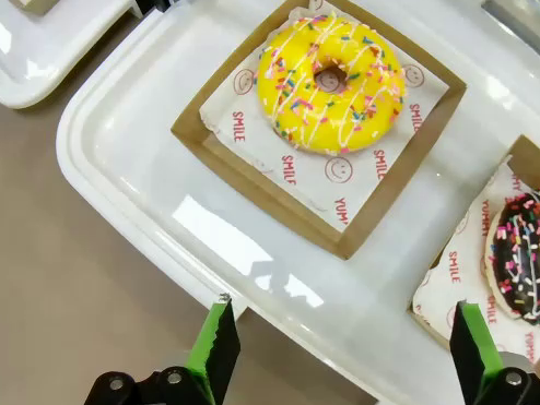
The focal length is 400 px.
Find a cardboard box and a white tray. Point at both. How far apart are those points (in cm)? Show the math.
Cardboard box: at (188, 129), depth ≈ 23.1 cm
White tray: at (212, 241), depth ≈ 23.8 cm
Offset in the image plane ≈ 7.1 cm
Depth offset = 23.8 - 23.1 = 0.7 cm
Total distance = sqrt(offset in the image plane^2 + depth offset^2) = sqrt(7.1^2 + 0.7^2) = 7.1 cm
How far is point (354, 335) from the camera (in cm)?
23.7
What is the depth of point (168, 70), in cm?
25.0
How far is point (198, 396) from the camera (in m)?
0.085
